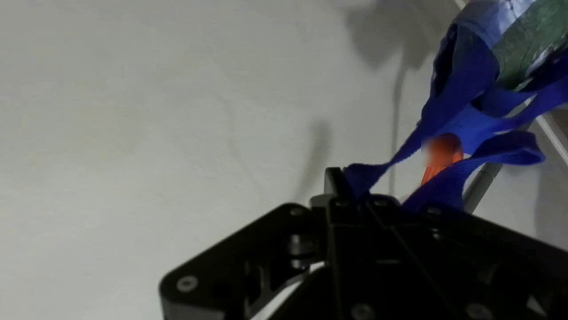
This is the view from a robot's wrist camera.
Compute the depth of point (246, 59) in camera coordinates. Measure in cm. The depth is 62.0 centimetres.
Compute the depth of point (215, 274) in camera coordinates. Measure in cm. The depth is 8.9 centimetres.
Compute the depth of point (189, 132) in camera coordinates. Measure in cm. The depth is 52.8 centimetres.
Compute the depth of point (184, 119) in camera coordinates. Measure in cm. The depth is 53.0 centimetres.
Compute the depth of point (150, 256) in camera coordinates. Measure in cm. The depth is 45.1 centimetres.
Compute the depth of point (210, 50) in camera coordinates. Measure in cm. The depth is 58.9 centimetres.
